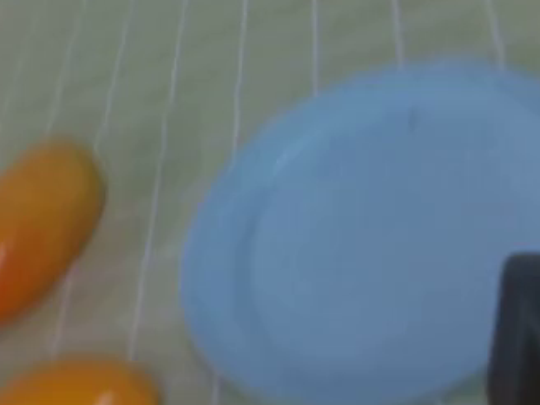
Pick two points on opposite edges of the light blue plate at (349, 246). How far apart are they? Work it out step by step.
True span ~ 19.9 cm
Opposite edges: (247, 393), (520, 74)
Span in the image = sqrt((520 - 247)**2 + (393 - 74)**2) = 420 px
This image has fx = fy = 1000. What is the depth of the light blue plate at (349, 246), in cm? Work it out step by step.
Distance from the camera = focal length * true span / span in the image = 1000 * 19.9 / 420 = 47.4 cm
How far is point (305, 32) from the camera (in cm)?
64.6
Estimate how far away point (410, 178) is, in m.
0.491
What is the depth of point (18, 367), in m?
0.550
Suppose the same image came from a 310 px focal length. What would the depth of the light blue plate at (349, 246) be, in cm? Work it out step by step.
Distance from the camera = focal length * true span / span in the image = 310 * 19.9 / 420 = 14.7 cm
